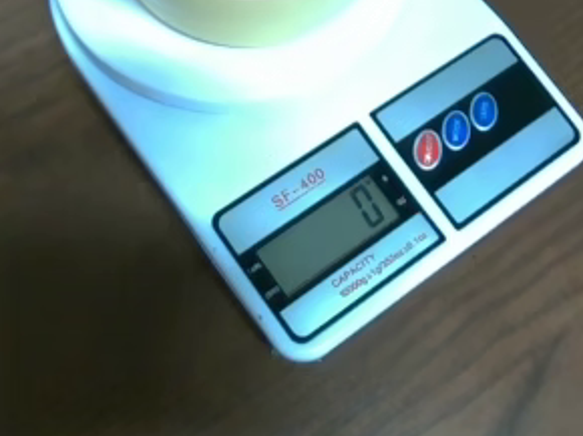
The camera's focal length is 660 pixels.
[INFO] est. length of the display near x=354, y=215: 51 mm
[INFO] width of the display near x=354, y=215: 20 mm
